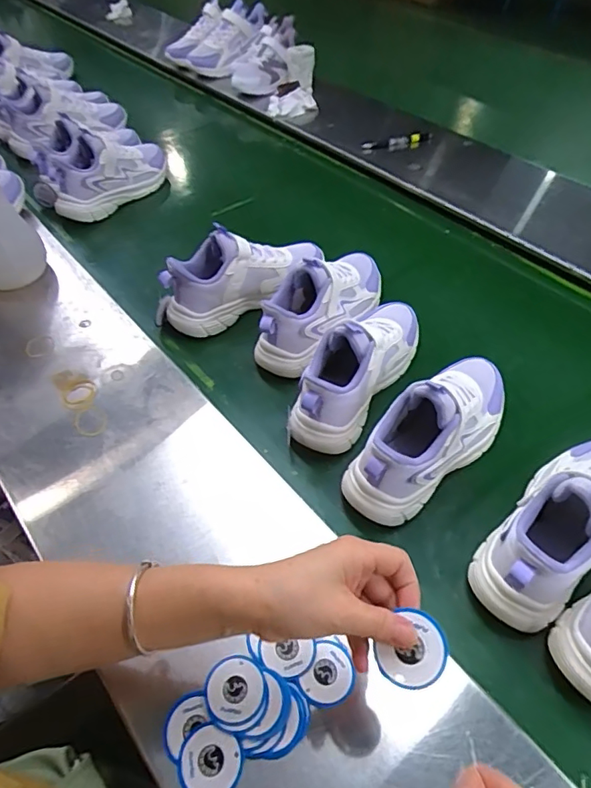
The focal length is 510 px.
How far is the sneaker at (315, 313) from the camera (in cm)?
69.1
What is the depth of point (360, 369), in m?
0.572
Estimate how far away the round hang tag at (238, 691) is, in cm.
41.1
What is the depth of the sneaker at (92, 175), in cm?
97.3
